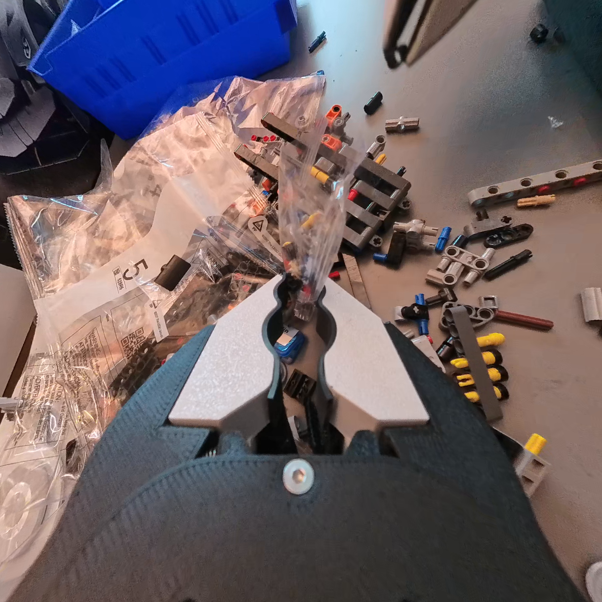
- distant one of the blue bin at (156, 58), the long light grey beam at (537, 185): The blue bin
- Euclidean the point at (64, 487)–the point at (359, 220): 279 mm
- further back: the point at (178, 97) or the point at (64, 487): The point at (178, 97)
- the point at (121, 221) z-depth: 213 mm
